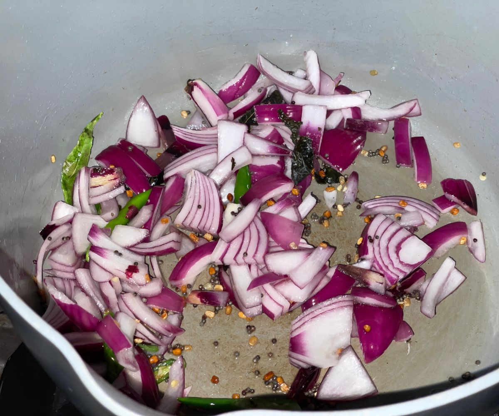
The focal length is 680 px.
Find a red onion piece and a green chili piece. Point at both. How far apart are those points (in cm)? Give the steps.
Red onion piece: pixel (332, 100), depth ≈ 31.4 cm
Green chili piece: pixel (242, 182), depth ≈ 30.0 cm
Difference across the image ≈ 5.7 cm
Depth difference = 31.4 - 30.0 = 1.4 cm
Straight-line distance = √(difference across the image² + depth difference²) = √(5.7² + 1.4²) = 5.9 cm
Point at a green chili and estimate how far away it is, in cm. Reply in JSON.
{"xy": [241, 403], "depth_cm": 27.7}
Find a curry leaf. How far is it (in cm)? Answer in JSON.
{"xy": [77, 159], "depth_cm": 30.9}
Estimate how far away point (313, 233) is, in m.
0.305
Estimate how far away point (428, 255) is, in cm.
29.1
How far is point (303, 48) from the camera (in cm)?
32.1
